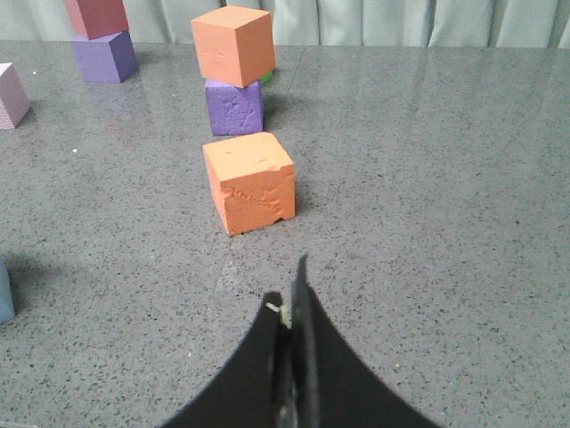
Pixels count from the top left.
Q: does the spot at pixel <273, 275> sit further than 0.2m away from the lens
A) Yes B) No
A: A)
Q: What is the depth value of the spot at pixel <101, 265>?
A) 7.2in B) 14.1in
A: B)
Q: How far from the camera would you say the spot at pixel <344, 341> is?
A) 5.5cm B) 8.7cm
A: B)
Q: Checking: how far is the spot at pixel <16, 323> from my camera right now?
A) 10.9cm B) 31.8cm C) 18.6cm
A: B)
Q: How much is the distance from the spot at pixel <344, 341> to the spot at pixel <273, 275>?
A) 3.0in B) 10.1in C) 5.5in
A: B)
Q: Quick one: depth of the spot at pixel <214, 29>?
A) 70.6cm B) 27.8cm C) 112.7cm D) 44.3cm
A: D)
